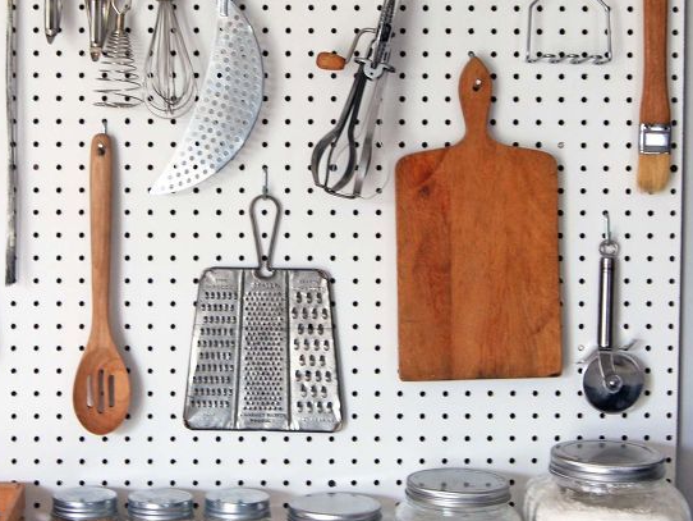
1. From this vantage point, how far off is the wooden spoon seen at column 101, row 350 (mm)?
2050 millimeters
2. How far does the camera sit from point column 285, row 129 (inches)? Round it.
81 inches
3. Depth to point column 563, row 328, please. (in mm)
2055 millimeters
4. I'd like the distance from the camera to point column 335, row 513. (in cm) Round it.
195 centimeters
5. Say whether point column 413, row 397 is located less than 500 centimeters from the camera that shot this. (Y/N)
Y
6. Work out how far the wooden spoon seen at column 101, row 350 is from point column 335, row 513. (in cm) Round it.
31 centimeters
